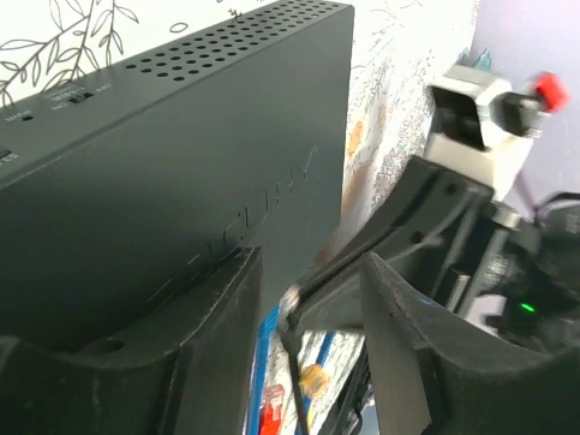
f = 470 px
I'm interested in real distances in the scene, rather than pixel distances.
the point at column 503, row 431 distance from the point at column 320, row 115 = 5 inches.
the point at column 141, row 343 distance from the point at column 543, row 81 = 10 inches.
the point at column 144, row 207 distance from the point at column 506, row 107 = 8 inches.
